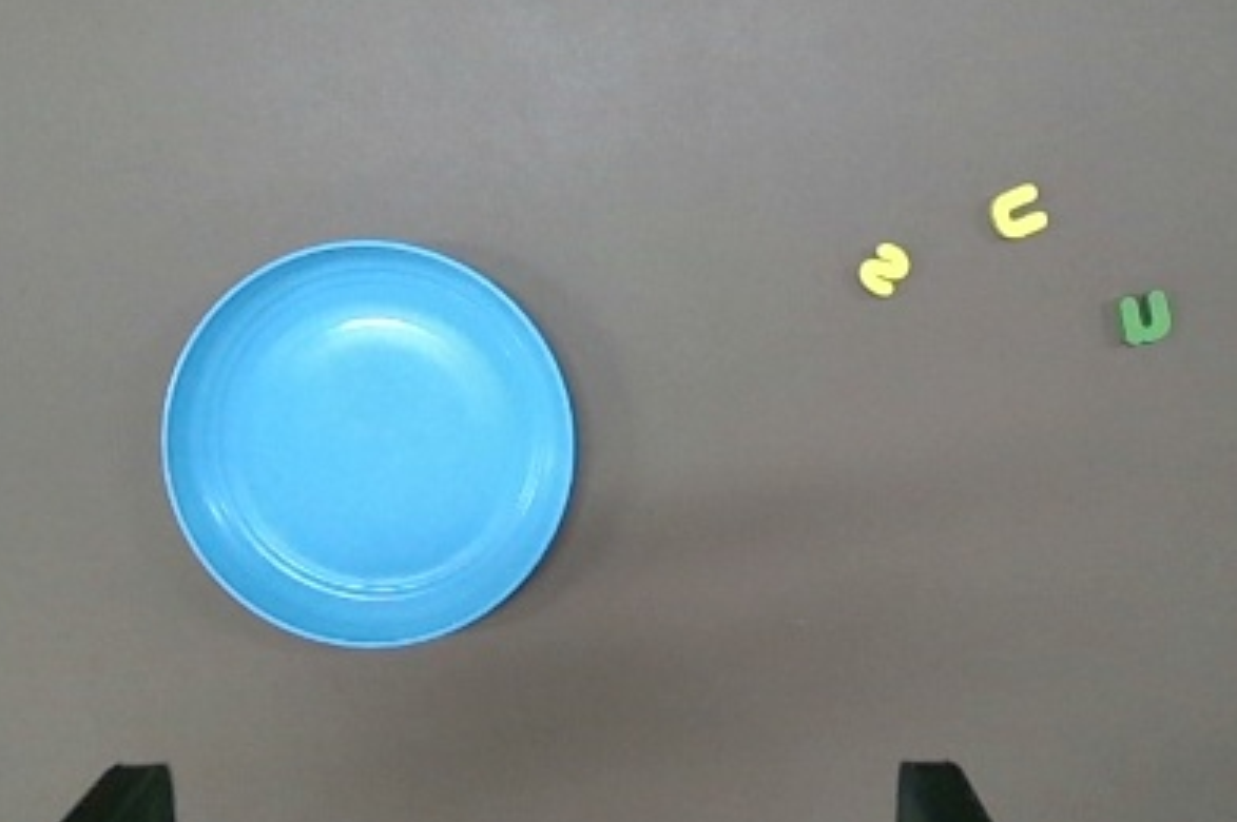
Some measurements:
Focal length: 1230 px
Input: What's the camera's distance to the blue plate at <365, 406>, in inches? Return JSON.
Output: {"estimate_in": 23.8}
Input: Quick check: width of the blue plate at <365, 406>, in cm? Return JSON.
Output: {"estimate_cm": 19.8}
